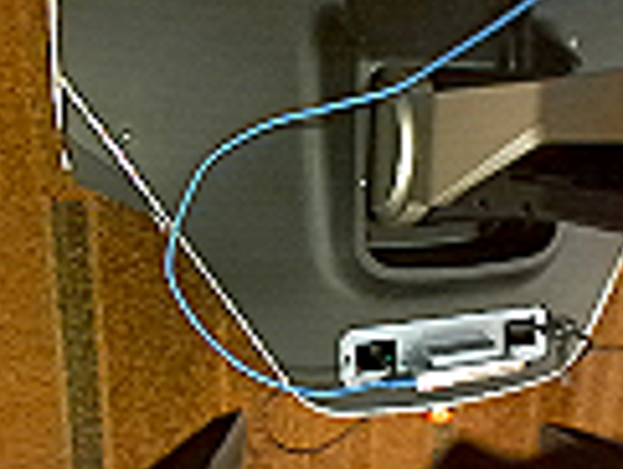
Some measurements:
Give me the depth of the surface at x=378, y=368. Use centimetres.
43

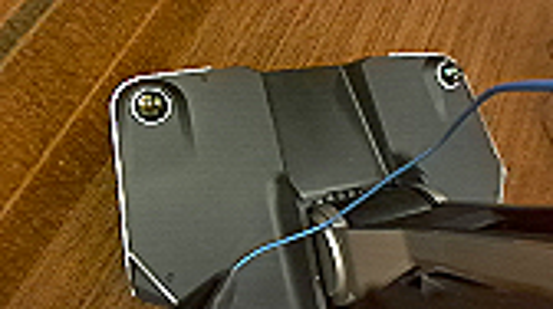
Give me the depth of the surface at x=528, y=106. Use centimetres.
101

